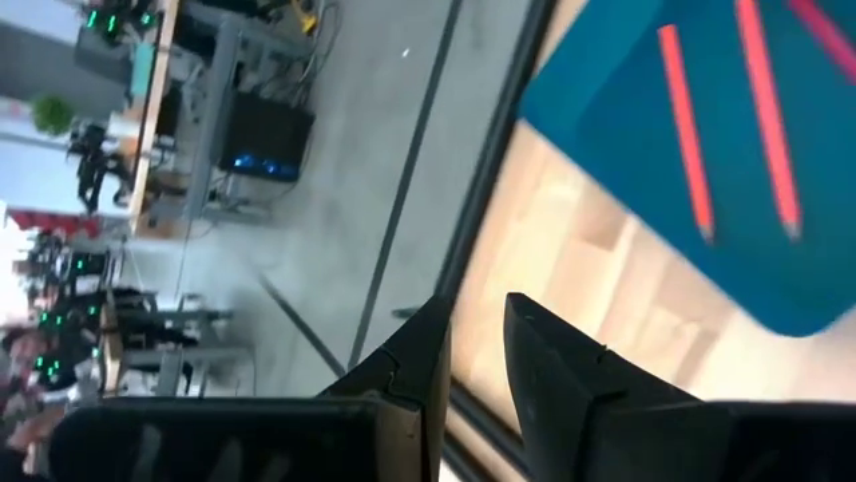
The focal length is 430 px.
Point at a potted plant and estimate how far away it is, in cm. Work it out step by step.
Location: (51, 109)
Edge pixels: (52, 95), (52, 135)
Size in pixels = 135 - 95 = 40 px
Actual size ≈ 21.5 cm
Depth = focal length * actual size / size in pixels = 430 * 21.5 / 40 = 231.1 cm
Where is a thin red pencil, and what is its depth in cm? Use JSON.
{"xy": [670, 40], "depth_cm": 34.0}
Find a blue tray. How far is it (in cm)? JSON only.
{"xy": [595, 101], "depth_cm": 38.4}
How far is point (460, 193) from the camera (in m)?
1.74
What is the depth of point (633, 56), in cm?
36.3
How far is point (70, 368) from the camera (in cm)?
283.8
